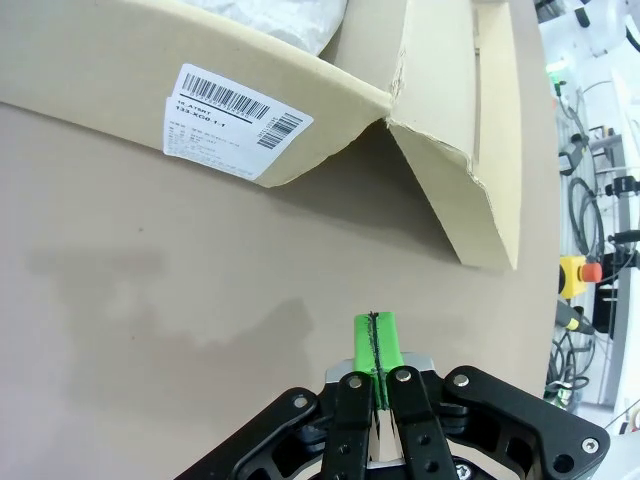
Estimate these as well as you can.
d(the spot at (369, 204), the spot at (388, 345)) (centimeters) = 14.0
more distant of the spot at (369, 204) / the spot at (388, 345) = spot at (369, 204)
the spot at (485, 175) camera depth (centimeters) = 30.1
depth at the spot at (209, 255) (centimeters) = 19.7
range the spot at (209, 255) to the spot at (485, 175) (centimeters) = 24.4
